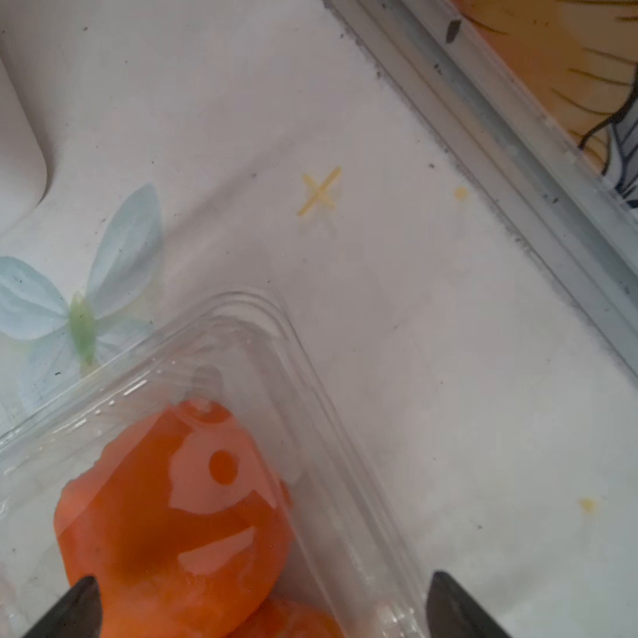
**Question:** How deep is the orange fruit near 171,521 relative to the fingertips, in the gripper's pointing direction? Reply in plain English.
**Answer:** Along the tool axis, the orange fruit near 171,521 sits beyond the tool tip by 2.5 cm.

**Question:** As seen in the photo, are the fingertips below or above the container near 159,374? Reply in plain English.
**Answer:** The fingertips appear below the container near 159,374 in the photo.

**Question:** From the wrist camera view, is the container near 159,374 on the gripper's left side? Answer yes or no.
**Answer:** Yes.

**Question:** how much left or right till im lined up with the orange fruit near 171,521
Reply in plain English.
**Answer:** Measured left/right from the fingertips, the orange fruit near 171,521 sits 2.8 cm to the left.

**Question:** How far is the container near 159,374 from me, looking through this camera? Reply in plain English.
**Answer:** The container near 159,374 is at a depth of 19.3 cm.

